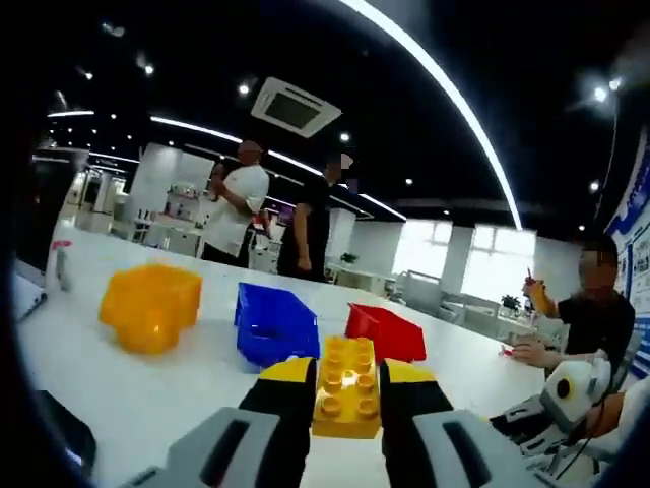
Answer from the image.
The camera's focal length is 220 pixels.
which farther the yellow studded block at pixel x=345, y=386 vs the spot at pixel x=174, y=313 = the spot at pixel x=174, y=313
far object the spot at pixel x=251, y=198 vs the spot at pixel x=476, y=282 = the spot at pixel x=476, y=282
true distance the yellow studded block at pixel x=345, y=386 to the spot at pixel x=507, y=298 = 3.28 m
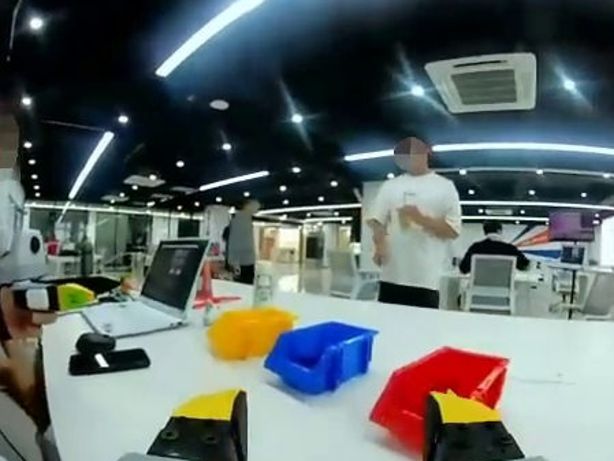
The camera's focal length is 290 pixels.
which farther the laptop at pixel x=164, y=290 vs the white shirt at pixel x=416, y=238 = the white shirt
far object the dark phone-like slab at pixel x=110, y=361 vs the spot at pixel x=300, y=49 = the spot at pixel x=300, y=49
true distance the spot at pixel x=368, y=294 to the dark phone-like slab at pixel x=110, y=361 = 2.87 m
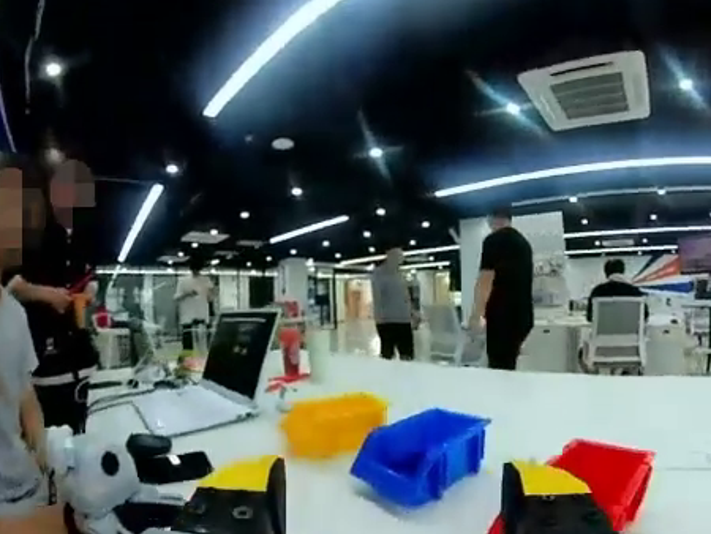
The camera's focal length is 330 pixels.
which farther the yellow bin at pixel x=331, y=424 vs the red bin at pixel x=599, y=479 = the yellow bin
far object the laptop at pixel x=226, y=375 vs the spot at pixel x=422, y=487 = the laptop at pixel x=226, y=375
true distance the yellow bin at pixel x=331, y=424 to the spot at pixel x=482, y=43 = 2.42 m
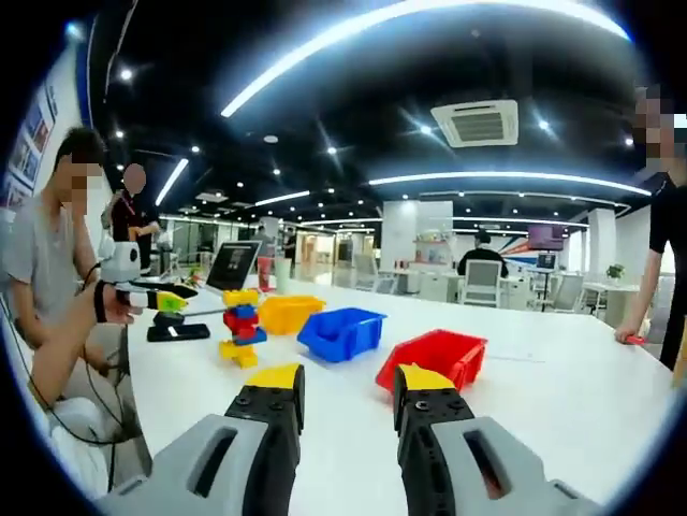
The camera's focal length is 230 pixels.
which farther the laptop at pixel x=230, y=267 vs the dark phone-like slab at pixel x=179, y=331 = the laptop
far object the red bin at pixel x=430, y=358 vs the spot at pixel x=254, y=138 = the spot at pixel x=254, y=138
true distance the dark phone-like slab at pixel x=179, y=331 to the spot at pixel x=254, y=138 = 3.41 m
